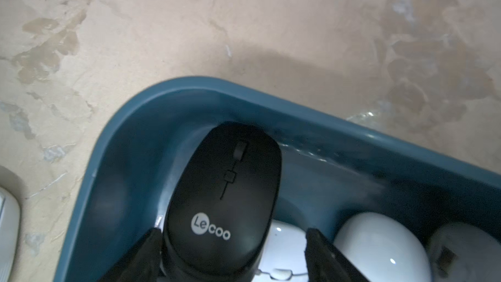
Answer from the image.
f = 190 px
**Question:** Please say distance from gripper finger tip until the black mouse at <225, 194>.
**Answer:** 2.2 cm

